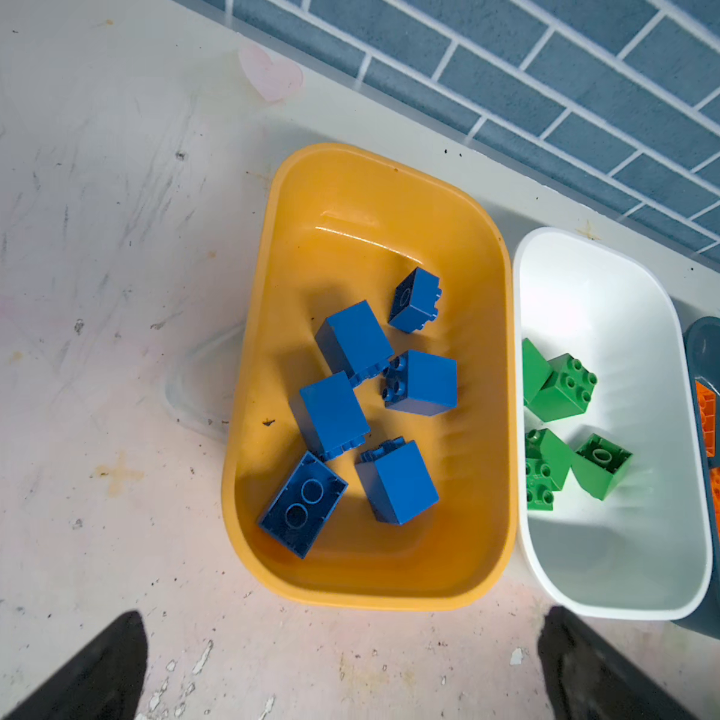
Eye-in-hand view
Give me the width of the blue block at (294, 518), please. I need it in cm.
Looks like 3.2 cm.
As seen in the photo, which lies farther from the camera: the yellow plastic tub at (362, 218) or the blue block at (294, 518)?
I think the yellow plastic tub.
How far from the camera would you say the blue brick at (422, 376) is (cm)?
Close to 26.8 cm.
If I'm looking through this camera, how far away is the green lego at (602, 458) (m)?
Roughly 0.326 m.
